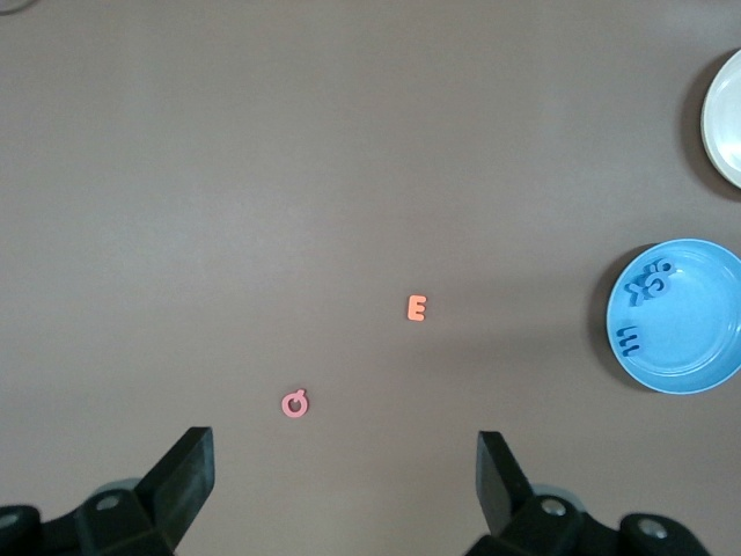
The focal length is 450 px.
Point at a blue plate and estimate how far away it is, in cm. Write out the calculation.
Position in the image: (675, 300)
Endpoints: (673, 240), (673, 393)
Span in the image = 393 - 240 = 153 px
Real span: about 19.5 cm
Depth = focal length * real span / span in the image = 450 * 19.5 / 153 = 57.4 cm
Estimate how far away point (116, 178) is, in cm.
56.5
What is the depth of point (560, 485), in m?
0.598
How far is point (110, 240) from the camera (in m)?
0.570
